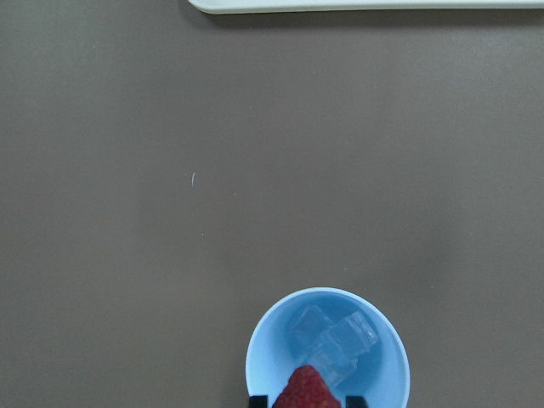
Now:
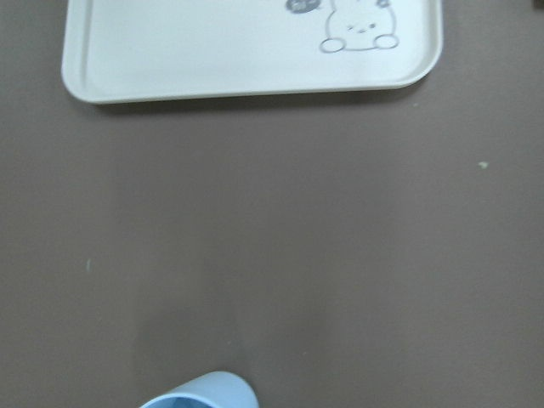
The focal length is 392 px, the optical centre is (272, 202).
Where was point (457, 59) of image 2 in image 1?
out of view
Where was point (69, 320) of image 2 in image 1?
[137, 255]
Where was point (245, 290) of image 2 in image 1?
[325, 233]
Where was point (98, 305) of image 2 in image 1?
[167, 242]
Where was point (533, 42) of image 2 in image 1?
out of view
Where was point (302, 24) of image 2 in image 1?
out of view
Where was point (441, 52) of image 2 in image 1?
out of view
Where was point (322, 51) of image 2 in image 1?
out of view
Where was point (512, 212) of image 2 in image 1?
out of view
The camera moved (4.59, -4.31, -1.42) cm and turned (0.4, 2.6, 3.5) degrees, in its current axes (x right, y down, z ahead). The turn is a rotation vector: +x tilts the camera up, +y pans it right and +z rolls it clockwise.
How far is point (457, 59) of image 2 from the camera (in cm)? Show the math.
In image 1: out of view, so can't triangulate
Depth by eye: about 29.2 cm
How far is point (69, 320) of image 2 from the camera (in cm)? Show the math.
In image 1: (137, 255)
Lens distortion: small
Without the rotation = (137, 255) rotated by (-0.4, -2.6, -3.5) degrees = (120, 268)
Parallax in y = 268 - 320 = -52 px
Pixels from centre = 268 - 202 = 66 px
Depth = (focal length * move down - pixels from centre * move ahead) / parallax = (392 * (-4.31) - 66 * (-1.42)) / (-52) = (-1689.52 - (-93.72)) / (-52) = -1595.8 / (-52) = 30.7 cm
